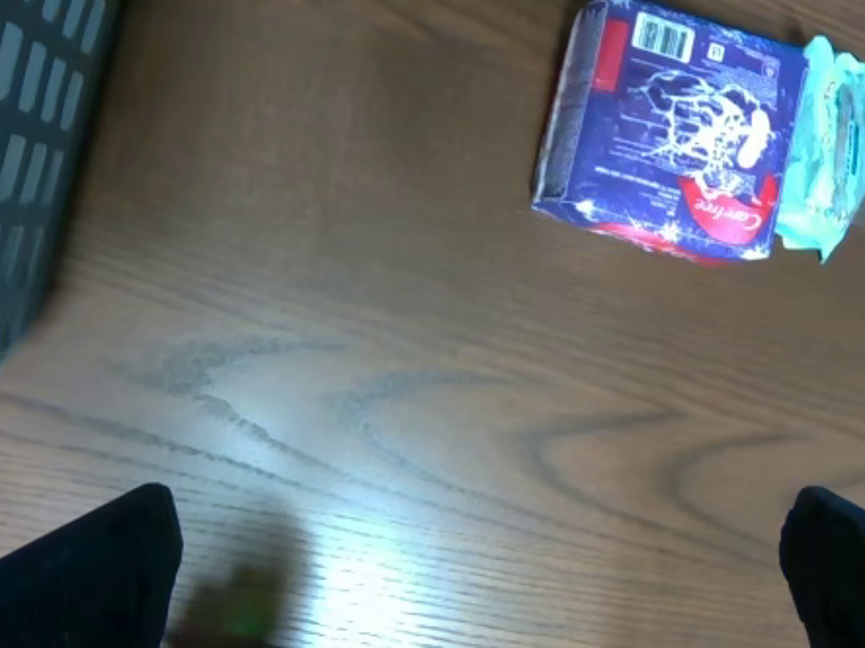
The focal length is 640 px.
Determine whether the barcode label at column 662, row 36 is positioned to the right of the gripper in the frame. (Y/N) Y
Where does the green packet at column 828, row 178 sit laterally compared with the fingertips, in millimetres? 203 mm to the right
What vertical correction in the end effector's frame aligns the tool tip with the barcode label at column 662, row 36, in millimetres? 50 mm up
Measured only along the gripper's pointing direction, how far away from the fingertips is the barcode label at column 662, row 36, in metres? 0.283 m
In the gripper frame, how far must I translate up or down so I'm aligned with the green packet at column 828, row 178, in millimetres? 26 mm down
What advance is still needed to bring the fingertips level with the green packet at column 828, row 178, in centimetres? 28.8 cm
